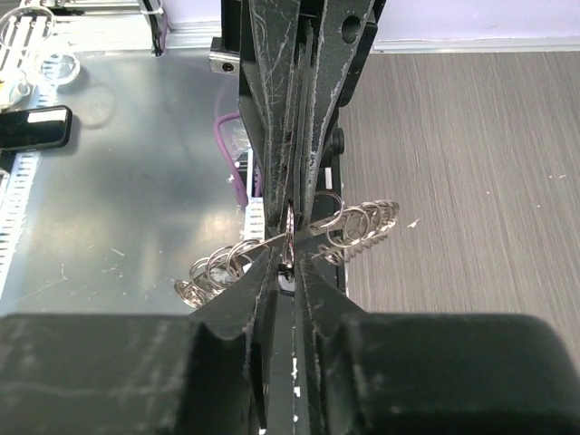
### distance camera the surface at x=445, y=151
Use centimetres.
I'd estimate 54.6 centimetres.

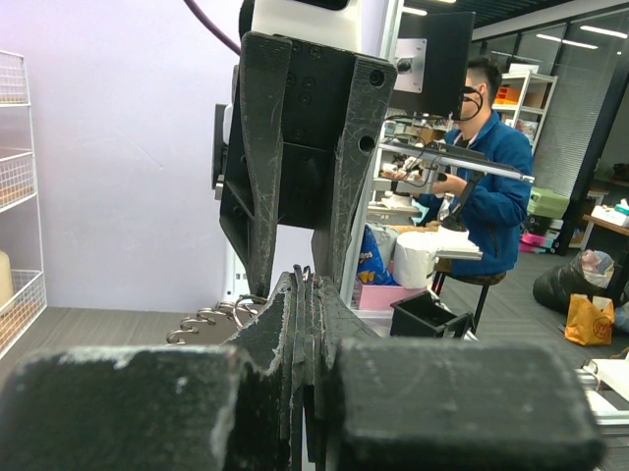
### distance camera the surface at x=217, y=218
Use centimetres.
I'd estimate 81.5 centimetres.

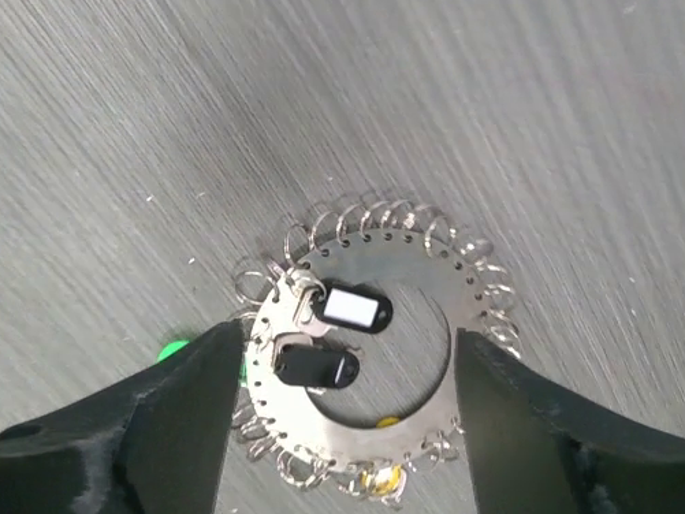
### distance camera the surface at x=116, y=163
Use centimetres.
I'd estimate 24.5 centimetres.

